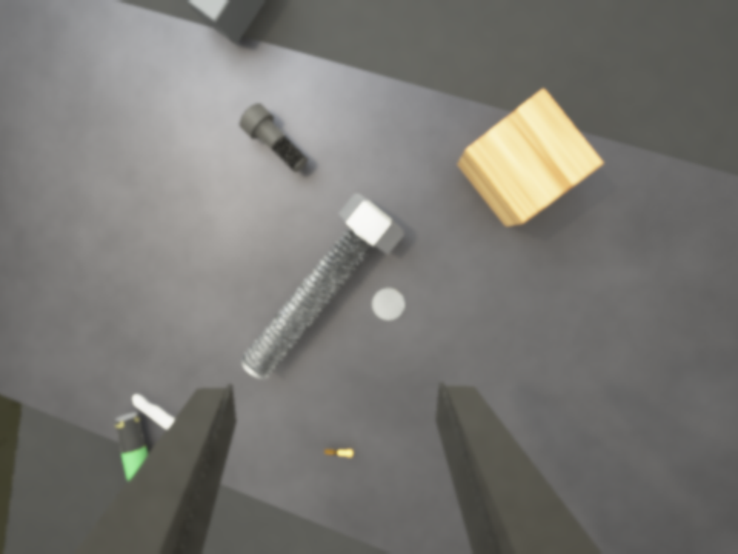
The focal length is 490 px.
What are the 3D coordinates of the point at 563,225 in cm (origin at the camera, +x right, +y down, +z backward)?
(10.7, -2.9, -27.9)

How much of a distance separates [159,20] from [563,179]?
25.2cm

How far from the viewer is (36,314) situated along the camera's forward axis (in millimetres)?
310

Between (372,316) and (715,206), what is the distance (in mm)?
192

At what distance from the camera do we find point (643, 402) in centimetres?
28.2

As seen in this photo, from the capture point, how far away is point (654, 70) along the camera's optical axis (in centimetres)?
27.0

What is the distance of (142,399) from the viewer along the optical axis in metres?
0.304

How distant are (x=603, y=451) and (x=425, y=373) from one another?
10.8 centimetres

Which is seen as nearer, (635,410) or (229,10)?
(229,10)

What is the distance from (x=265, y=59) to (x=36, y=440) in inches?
11.58

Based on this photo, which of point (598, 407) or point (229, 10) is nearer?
point (229, 10)

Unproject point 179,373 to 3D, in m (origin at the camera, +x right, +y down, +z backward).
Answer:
(-0.122, 0.062, -0.304)

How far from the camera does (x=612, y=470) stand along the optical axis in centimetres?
28.6

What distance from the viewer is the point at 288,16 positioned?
0.284 meters

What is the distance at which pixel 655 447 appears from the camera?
28.3 cm

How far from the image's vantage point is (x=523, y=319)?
28.4 cm
